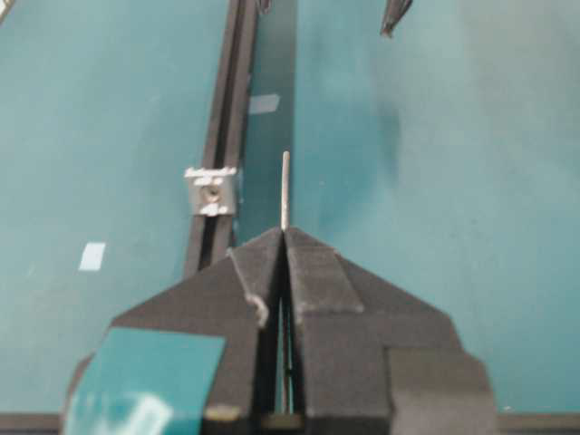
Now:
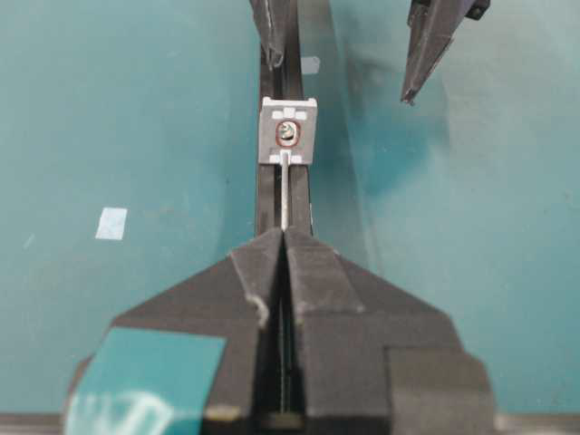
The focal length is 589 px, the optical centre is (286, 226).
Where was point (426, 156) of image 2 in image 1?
[357, 188]
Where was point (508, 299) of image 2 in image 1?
hidden
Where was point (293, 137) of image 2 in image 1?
[216, 195]
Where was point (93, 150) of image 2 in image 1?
[83, 192]
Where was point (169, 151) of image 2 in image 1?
[142, 191]
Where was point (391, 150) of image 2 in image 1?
[328, 184]
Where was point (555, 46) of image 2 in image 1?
[500, 71]
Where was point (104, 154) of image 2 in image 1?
[91, 195]
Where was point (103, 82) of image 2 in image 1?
[95, 128]
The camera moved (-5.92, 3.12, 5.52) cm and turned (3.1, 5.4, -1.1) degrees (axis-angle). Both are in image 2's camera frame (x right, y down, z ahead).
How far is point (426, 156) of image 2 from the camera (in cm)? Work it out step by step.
In image 1: (357, 188)
Lens distortion: small
Corrected for the turn = (357, 188) rotated by (-3.1, -5.4, 1.1) degrees = (301, 221)
Parallax in x = 301 - 426 = -125 px
Pixels from centre = 301 - 286 = 15 px
Depth = (focal length * move right - pixels from centre * move ahead) / parallax = (589 * (-5.92) - 15 * 5.52) / (-125) = (-3486.88 - 82.8) / (-125) = -3569.68 / (-125) = 28.6 cm
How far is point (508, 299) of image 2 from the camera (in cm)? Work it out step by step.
In image 1: hidden, so can't triangulate
Estimated depth ≈ 23.1 cm
